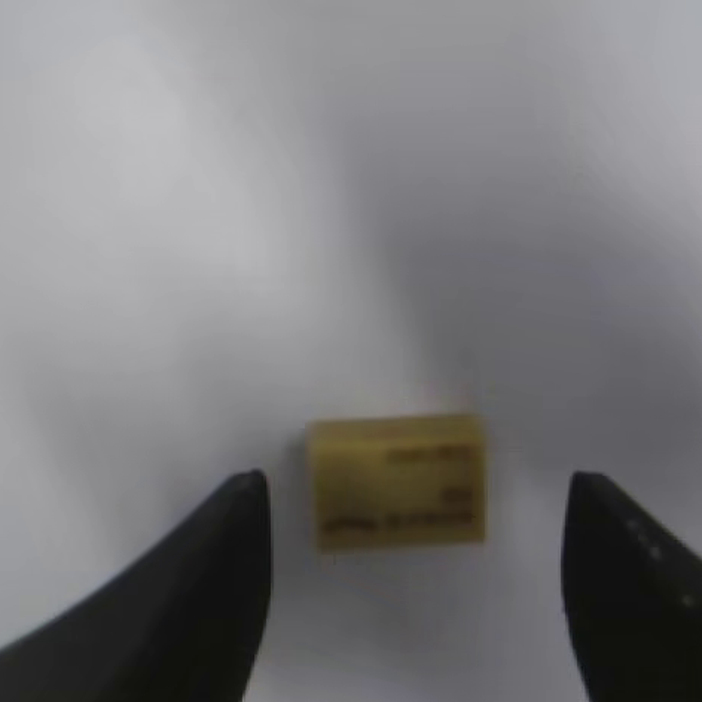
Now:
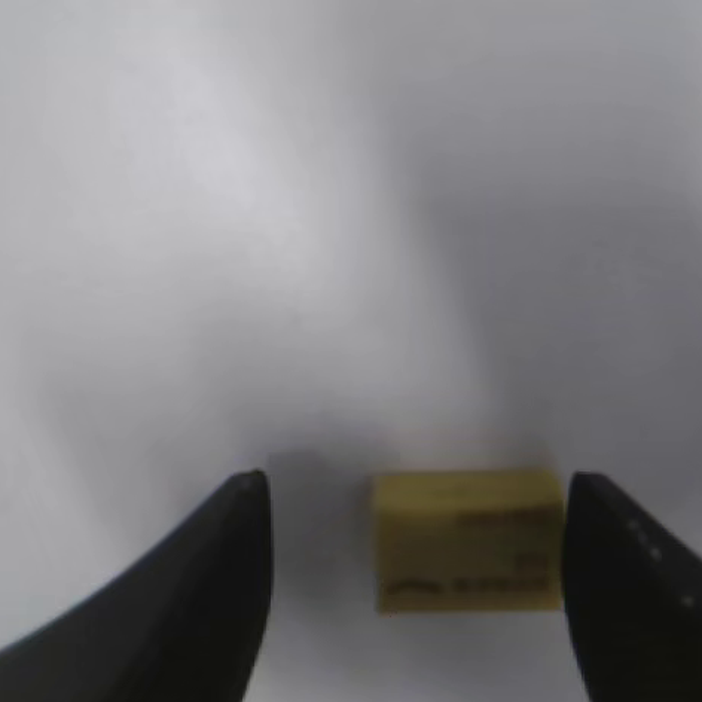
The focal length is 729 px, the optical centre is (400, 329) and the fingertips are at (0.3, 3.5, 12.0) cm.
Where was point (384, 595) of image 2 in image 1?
[323, 534]
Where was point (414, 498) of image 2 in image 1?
[347, 442]
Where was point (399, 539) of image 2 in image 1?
[335, 482]
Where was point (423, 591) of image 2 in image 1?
[358, 528]
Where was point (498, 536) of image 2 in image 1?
[426, 474]
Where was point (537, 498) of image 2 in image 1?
[461, 440]
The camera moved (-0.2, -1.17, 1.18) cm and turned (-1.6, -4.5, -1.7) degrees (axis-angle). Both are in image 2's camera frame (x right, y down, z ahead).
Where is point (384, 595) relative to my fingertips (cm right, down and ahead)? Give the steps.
Match in image 1: (323, 534)
Lens distortion: small
Corrected for the turn = (323, 534) rotated by (1.6, 4.5, 1.7) degrees = (375, 510)
Shift in y = 510 - 595 = -85 px
Pixels from centre = 510 - 329 = 181 px
Depth = (focal length * move down - pixels from centre * move ahead) / shift = (729 * (-1.17) - 181 * 1.18) / (-85) = (-852.93 - 213.58) / (-85) = -1066.51 / (-85) = 12.5 cm
Right of the camera = (x - centre x) * depth / focal length = (384 - 400) * 12.5 / 729 = -0.3 cm
Down from the camera = (y - centre y) * depth / focal length = (595 - 329) * 12.5 / 729 = 4.6 cm
Offset = (right, down, depth) - fingertips = (-0.3, 4.6, 12.5) - (0.3, 3.5, 12.0) = (-0.6, 1.1, 0.5) cm
Between the fingers? maybe
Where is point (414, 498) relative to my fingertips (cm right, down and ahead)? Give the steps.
Match in image 1: (347, 442)
Lens distortion: small
Corrected for the turn = (347, 442) rotated by (1.6, 4.5, 1.7) degrees = (401, 420)
Shift in y = 420 - 498 = -78 px
Pixels from centre = 420 - 329 = 91 px
Depth = (focal length * move down - pixels from centre * move ahead) / shift = (729 * (-1.17) - 91 * 1.18) / (-78) = (-852.93 - 107.38) / (-78) = -960.31 / (-78) = 12.3 cm
Right of the camera = (x - centre x) * depth / focal length = (414 - 400) * 12.3 / 729 = 0.2 cm
Down from the camera = (y - centre y) * depth / focal length = (498 - 329) * 12.3 / 729 = 2.9 cm
Offset = (right, down, depth) - fingertips = (0.2, 2.9, 12.3) - (0.3, 3.5, 12.0) = (-0.1, -0.6, 0.3) cm
Between the fingers? maybe
